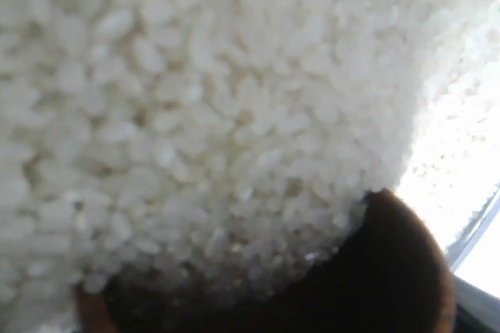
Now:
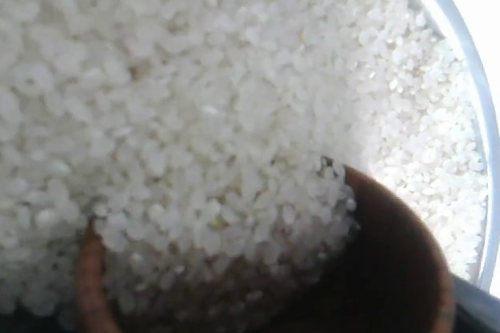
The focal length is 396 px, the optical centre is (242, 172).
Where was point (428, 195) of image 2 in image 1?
[470, 137]
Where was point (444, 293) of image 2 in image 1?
on the gripper
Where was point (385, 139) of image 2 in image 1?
[461, 60]
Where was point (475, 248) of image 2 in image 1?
[482, 203]
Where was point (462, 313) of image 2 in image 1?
on the gripper
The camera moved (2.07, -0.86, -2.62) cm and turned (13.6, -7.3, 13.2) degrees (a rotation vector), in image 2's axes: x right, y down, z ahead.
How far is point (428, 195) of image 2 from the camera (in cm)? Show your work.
In image 1: (470, 137)
Lens distortion: small
With the camera's turn undone = (470, 137) rotated by (-13.6, 7.3, -13.2) degrees = (536, 170)
Parallax in x = 536 − 428 = 108 px
Pixels from centre = 536 − 242 = 294 px
Depth = (focal length × move right − pixels from centre × move ahead) ÷ parallax = (396 × 2.07 − 294 × (-2.62)) ÷ 108 = (819.72 − (-770.28)) ÷ 108 = 1590 ÷ 108 = 14.7 cm
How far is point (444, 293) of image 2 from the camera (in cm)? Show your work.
In image 1: it moves with the camera, so can't triangulate
Depth by eye ≈ 7.8 cm
